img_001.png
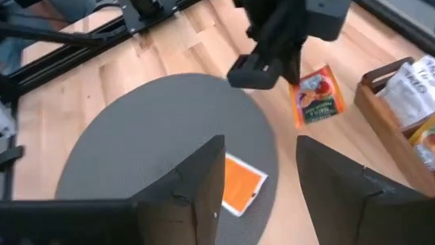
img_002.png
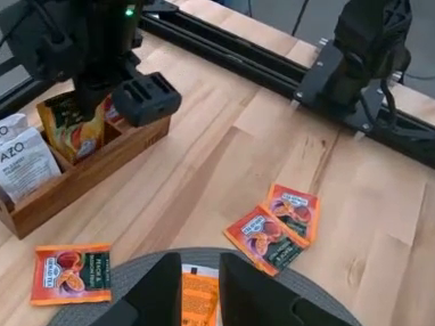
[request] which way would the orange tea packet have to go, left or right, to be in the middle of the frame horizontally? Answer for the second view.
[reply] Right
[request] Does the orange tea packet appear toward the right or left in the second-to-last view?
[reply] Right
